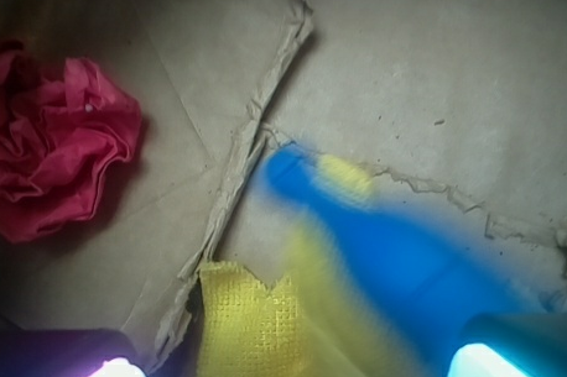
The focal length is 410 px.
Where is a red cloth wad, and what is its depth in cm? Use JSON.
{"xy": [40, 146], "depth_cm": 12.4}
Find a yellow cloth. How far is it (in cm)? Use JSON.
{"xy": [255, 366], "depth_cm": 12.1}
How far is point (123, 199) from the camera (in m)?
0.144
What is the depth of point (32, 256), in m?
0.147
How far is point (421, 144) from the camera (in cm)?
13.0
